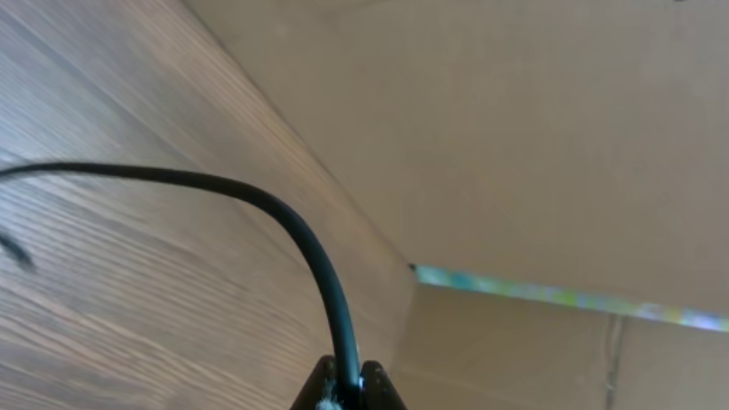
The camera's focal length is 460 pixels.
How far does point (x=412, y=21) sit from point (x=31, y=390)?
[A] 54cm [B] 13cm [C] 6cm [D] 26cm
A
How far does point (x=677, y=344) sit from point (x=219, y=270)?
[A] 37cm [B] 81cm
B
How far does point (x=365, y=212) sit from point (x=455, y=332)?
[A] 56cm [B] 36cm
B
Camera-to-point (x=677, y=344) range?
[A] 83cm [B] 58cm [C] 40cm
A
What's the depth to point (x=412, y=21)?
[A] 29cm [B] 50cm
B
